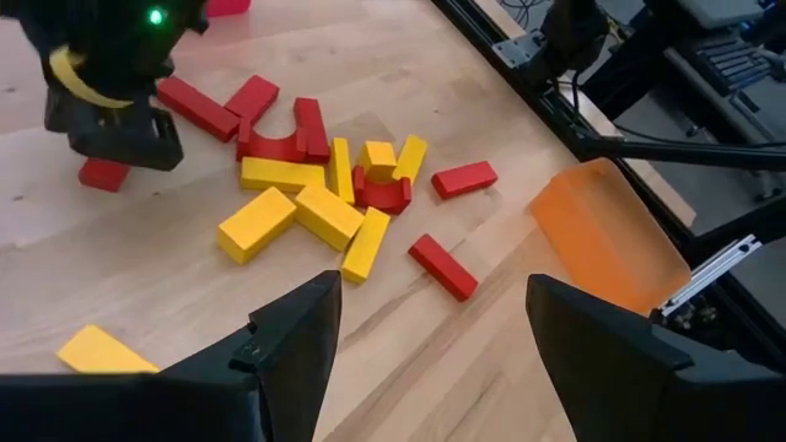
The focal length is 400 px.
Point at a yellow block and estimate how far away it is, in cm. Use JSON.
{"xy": [263, 219], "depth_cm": 32.5}
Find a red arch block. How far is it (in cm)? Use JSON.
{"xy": [388, 197], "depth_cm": 41.2}
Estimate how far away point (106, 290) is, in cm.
27.9
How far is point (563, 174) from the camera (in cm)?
47.2
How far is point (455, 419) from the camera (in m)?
0.342
